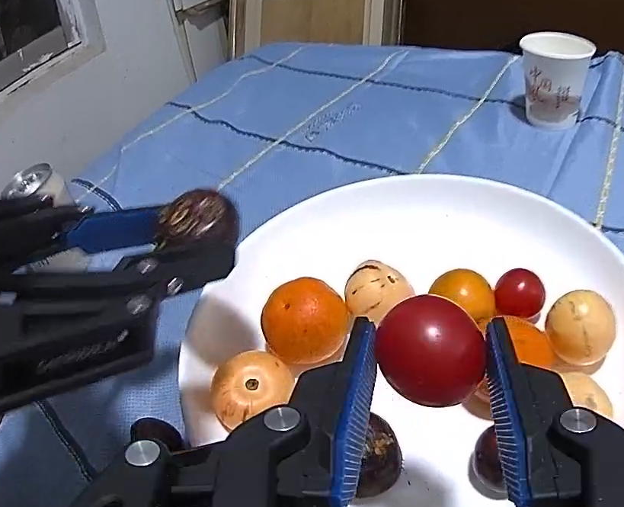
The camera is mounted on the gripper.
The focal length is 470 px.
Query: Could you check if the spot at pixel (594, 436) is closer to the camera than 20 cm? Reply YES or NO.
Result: YES
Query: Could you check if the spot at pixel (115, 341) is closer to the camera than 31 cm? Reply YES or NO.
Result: YES
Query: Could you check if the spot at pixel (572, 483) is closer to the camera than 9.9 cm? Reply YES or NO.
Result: YES
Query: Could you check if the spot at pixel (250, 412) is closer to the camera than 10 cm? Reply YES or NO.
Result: NO
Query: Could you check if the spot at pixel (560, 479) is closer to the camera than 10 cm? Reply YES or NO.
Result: YES
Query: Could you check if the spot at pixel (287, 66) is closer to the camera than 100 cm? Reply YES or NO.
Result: YES
